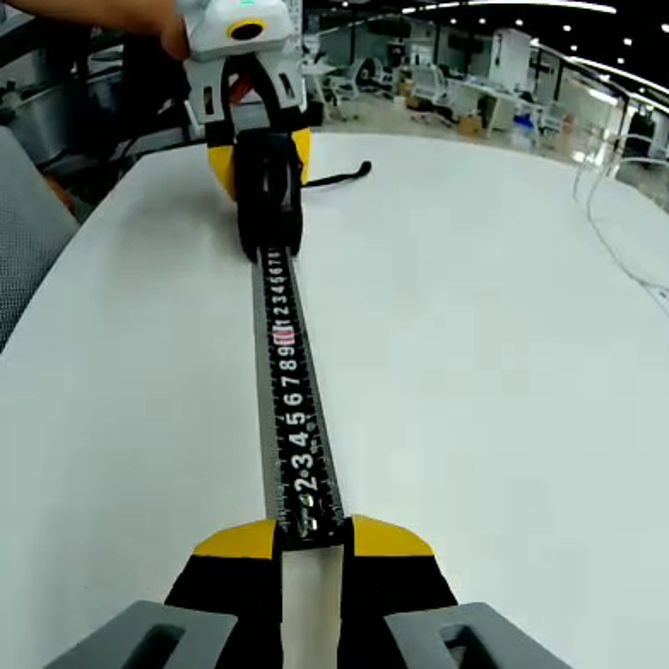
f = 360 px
The real width of the pinched black numbered blade at (x=307, y=507) is roughly 27 millimeters.
Relative to the camera, the pinched black numbered blade at (x=307, y=507) sits at a depth of 119 millimeters.
